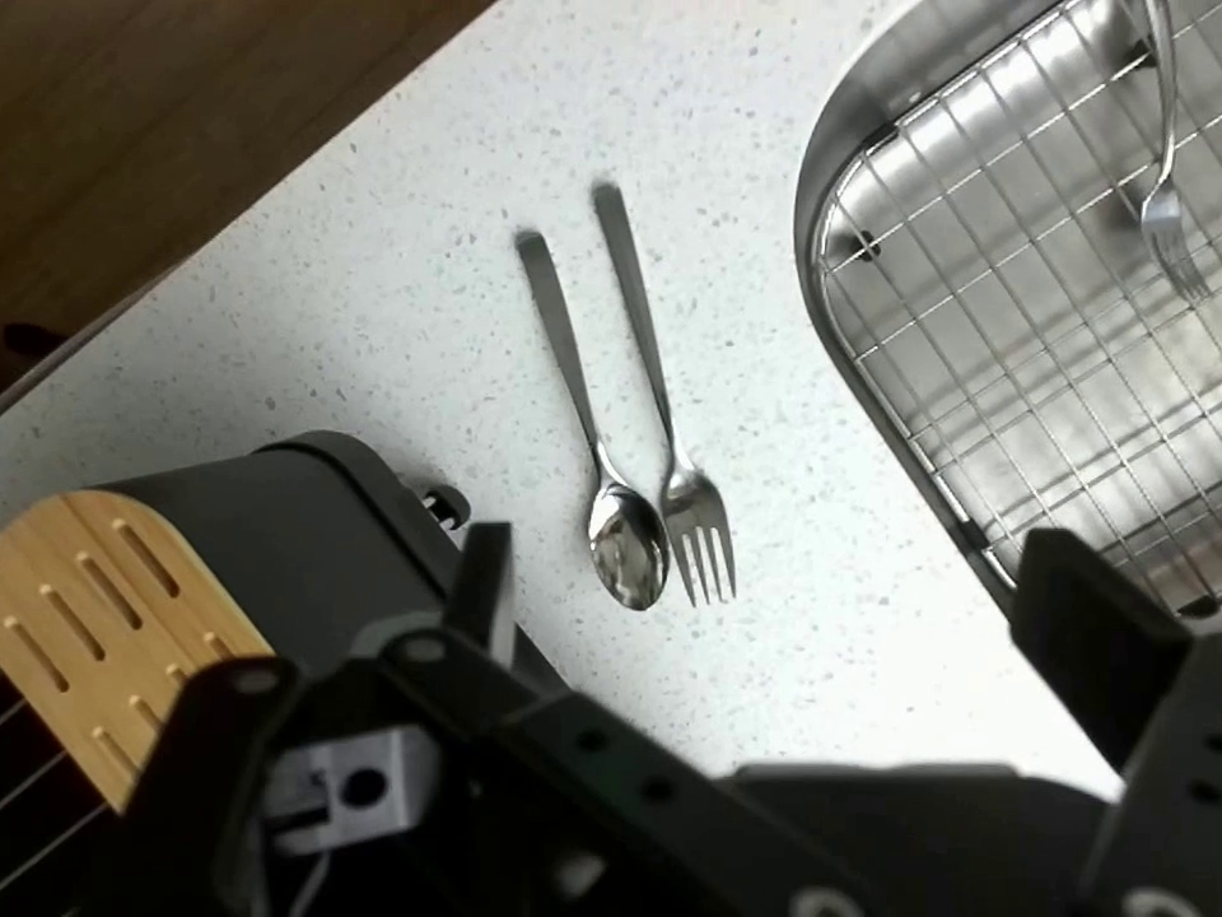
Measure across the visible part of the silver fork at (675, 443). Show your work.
True span ≈ 17.4 cm
Opposite edges: (608, 185), (712, 585)
Span in the image = √((712 - 608)² + (585 - 185)²) = 413 px
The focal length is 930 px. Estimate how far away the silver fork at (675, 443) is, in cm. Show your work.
Depth = focal length · true span / span in the image = 930 · 17.4 / 413 = 39.2 cm
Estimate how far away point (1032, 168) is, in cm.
56.9
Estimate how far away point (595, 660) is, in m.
0.42
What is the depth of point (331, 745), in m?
0.11
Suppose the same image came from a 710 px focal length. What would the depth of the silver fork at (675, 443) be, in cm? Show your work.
Depth = focal length · true span / span in the image = 710 · 17.4 / 413 = 29.9 cm
